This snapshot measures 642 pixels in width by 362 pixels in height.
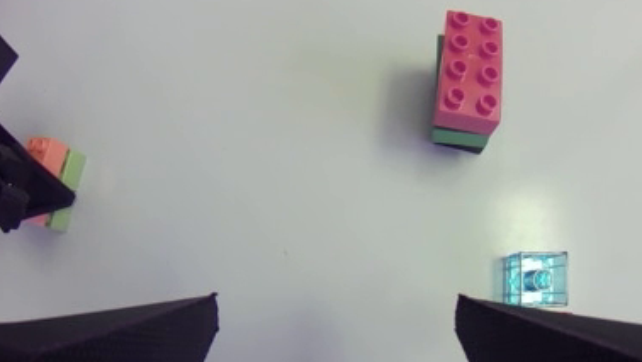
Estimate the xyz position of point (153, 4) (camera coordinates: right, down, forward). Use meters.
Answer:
(-0.155, -0.165, 0.308)

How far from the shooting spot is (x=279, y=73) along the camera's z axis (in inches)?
10.36

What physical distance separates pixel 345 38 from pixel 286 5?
5.9 cm

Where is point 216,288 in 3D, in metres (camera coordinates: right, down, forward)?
(-0.065, 0.065, 0.228)

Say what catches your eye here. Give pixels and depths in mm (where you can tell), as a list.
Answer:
- red eight-stud brick (471, 70): 177 mm
- small clear blue brick (535, 279)

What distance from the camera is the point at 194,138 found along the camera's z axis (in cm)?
25.9

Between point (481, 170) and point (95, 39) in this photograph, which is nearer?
point (481, 170)

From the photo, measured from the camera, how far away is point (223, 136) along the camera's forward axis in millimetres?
256

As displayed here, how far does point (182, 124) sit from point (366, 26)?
0.490 feet

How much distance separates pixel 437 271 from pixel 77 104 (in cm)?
31.8

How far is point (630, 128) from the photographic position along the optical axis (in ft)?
0.711

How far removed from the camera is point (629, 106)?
0.221m

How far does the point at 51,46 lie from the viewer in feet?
1.060

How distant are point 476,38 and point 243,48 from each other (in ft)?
0.553

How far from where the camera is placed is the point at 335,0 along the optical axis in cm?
27.6

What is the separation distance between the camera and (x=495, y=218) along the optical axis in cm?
21.6

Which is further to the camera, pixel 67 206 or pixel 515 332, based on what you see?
pixel 67 206

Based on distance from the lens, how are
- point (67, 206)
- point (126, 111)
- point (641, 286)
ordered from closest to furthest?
1. point (641, 286)
2. point (67, 206)
3. point (126, 111)
